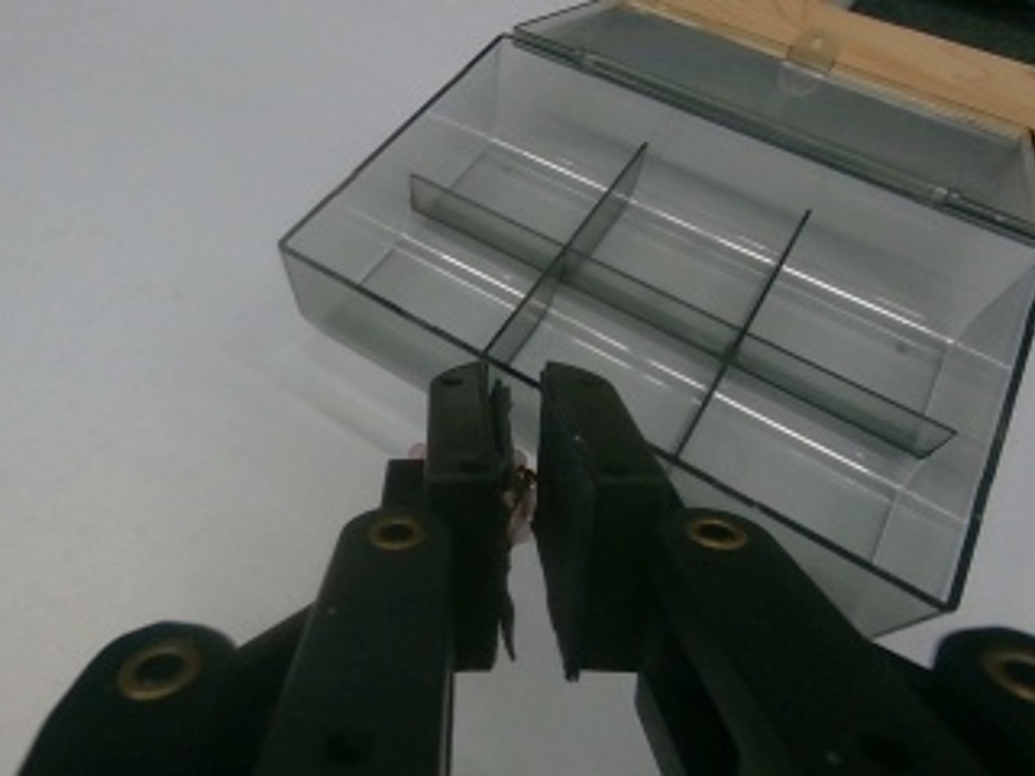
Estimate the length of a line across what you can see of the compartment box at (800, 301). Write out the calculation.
True size ~ 18.3 cm
Edge pixels: (434, 99), (1006, 414)
Size in pixels = sqrt((1006 - 434)**2 + (414 - 99)**2) = 653 px
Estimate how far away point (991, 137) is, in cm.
28.0
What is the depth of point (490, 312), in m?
0.236
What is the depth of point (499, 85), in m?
0.258
